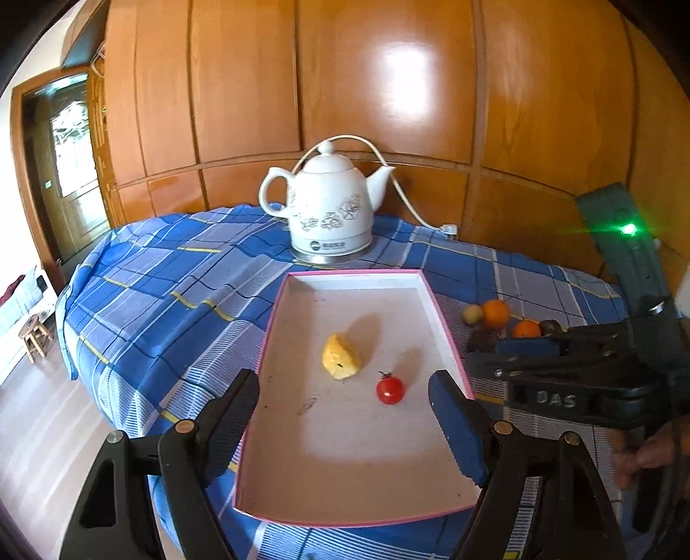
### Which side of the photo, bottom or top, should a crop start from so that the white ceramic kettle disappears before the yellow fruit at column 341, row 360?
Top.

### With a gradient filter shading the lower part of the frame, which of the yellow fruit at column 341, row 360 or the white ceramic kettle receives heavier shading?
The yellow fruit.

